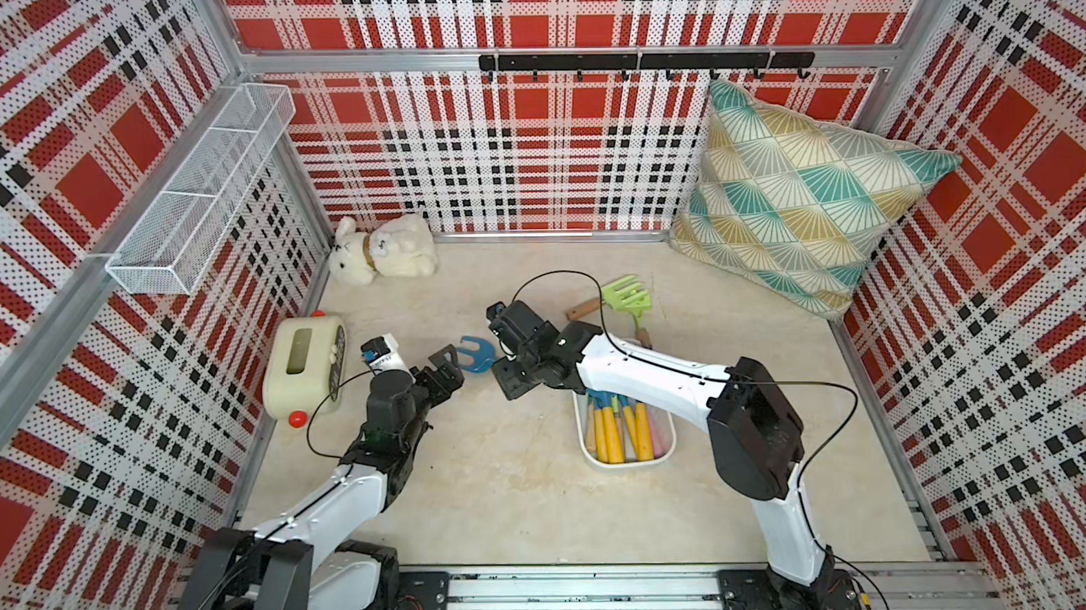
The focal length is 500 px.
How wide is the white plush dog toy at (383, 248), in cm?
12.6
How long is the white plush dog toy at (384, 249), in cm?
23.3
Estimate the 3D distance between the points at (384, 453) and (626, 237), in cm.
84.2
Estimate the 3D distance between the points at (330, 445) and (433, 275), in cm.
51.1
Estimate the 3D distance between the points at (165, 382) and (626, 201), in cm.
97.2
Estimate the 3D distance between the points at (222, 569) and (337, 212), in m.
0.95
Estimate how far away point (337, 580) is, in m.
0.57
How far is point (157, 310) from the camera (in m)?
0.74
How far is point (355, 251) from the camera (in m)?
1.10
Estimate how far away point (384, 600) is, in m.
0.67
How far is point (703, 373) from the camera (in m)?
0.54
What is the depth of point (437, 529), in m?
0.82
